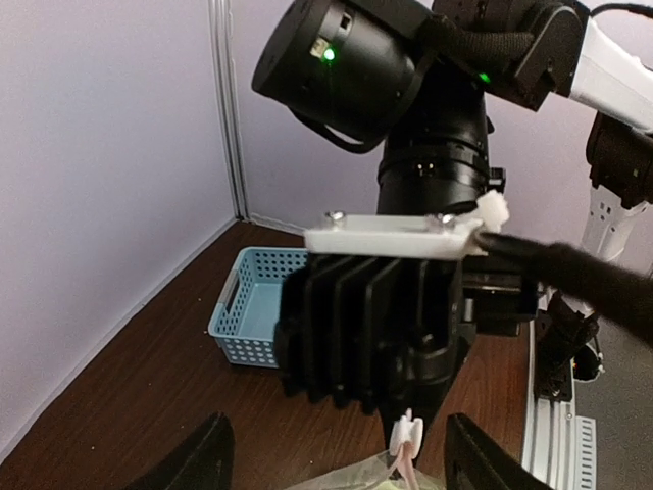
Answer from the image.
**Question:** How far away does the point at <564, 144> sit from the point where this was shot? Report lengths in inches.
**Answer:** 19.7

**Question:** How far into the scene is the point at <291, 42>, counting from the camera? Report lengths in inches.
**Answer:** 4.1

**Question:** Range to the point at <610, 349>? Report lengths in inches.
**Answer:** 19.6

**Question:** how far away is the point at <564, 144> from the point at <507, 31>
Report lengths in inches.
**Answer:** 20.4

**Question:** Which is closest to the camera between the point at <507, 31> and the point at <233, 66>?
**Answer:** point at <507, 31>

